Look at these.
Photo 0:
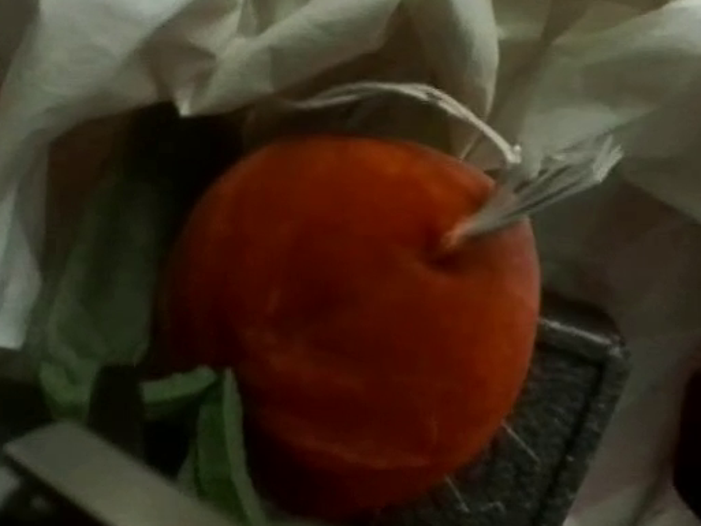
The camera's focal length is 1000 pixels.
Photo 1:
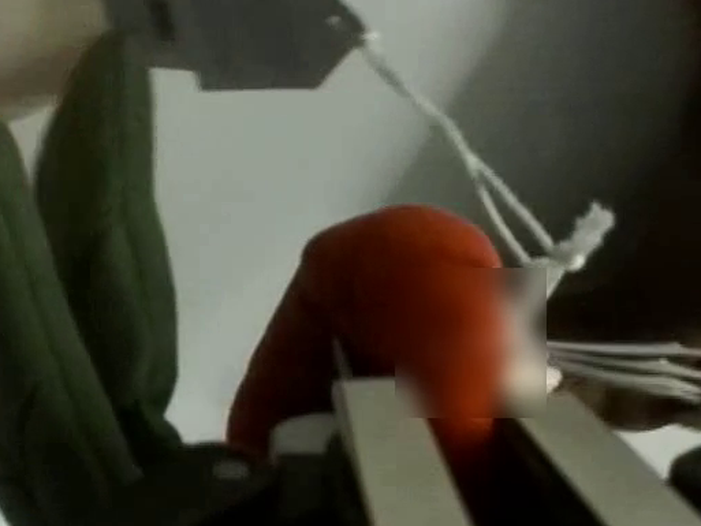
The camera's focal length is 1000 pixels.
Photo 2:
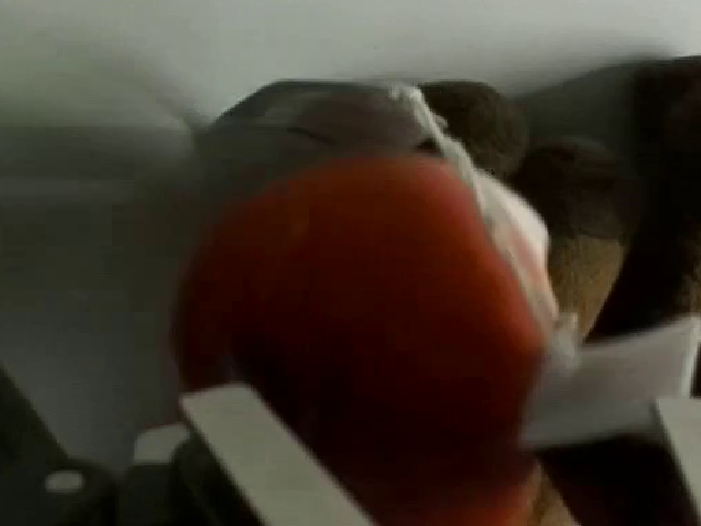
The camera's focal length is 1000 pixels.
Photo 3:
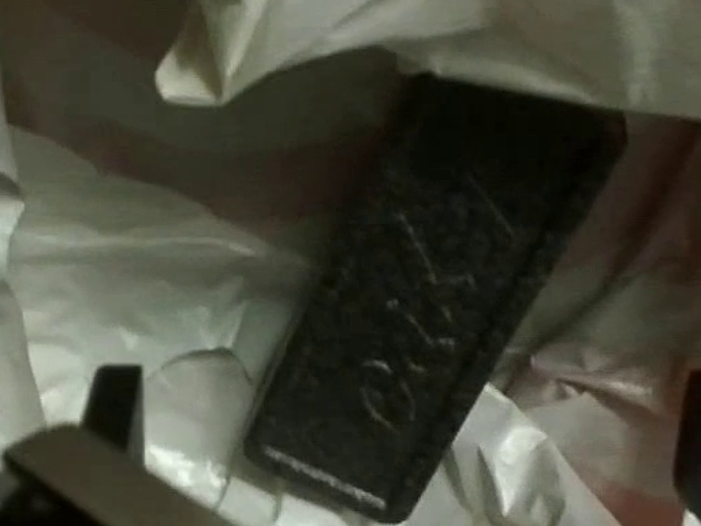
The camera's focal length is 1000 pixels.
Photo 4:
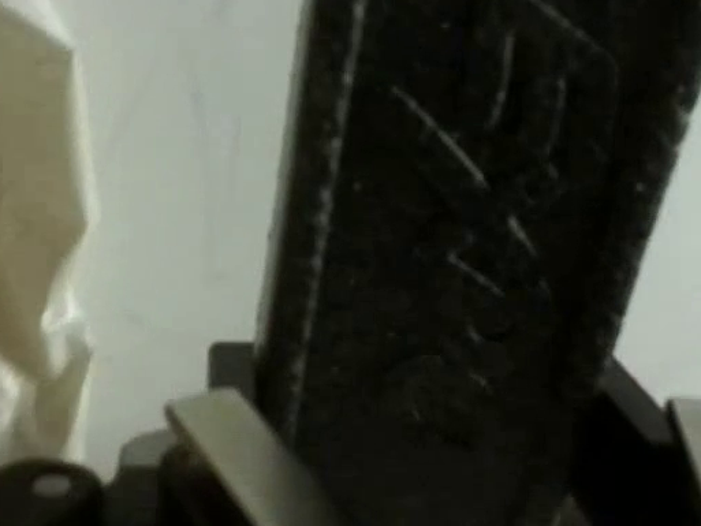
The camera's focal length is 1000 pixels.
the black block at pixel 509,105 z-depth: 137 millimeters
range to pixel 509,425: 161 millimeters
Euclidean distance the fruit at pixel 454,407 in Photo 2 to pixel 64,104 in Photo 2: 106 millimeters
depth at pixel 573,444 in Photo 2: 159 millimeters
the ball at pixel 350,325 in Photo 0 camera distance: 185 millimeters
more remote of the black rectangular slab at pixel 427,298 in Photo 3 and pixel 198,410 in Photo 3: Pixel 198,410 in Photo 3
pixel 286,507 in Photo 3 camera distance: 288 millimeters
